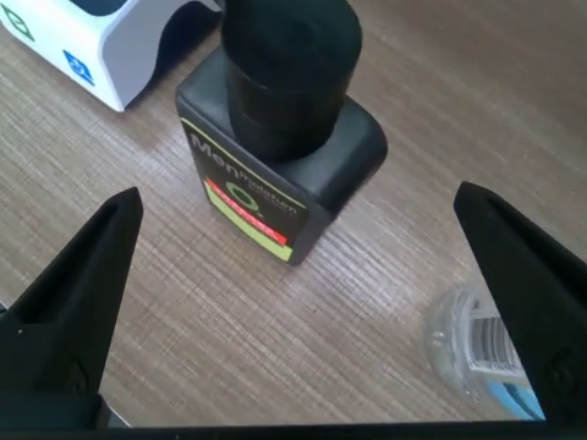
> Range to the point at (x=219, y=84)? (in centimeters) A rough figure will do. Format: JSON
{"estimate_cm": 12}
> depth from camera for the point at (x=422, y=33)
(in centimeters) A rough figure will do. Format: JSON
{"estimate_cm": 26}
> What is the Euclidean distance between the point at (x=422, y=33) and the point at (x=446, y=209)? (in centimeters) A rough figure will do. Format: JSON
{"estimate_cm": 12}
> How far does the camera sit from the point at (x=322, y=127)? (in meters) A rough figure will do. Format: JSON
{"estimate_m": 0.10}
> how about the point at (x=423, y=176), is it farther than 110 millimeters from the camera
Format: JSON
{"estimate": true}
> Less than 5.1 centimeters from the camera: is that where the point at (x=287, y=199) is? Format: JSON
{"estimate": false}
